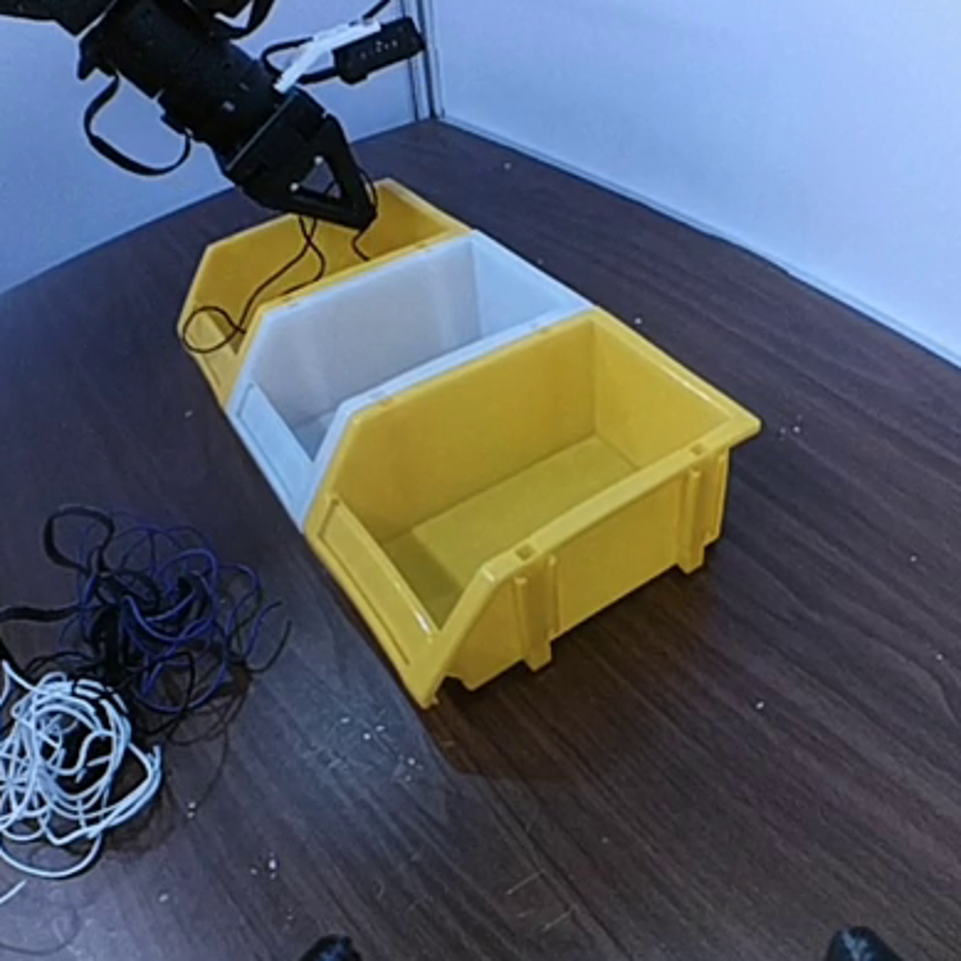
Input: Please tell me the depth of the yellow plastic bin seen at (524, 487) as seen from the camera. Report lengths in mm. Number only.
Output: 441
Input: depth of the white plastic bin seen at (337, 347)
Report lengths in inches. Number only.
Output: 18.5
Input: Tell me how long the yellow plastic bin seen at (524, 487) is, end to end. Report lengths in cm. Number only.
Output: 18.3
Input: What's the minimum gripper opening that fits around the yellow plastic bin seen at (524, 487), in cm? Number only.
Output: 12.9
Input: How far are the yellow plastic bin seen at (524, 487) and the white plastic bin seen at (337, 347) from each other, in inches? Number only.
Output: 5.7
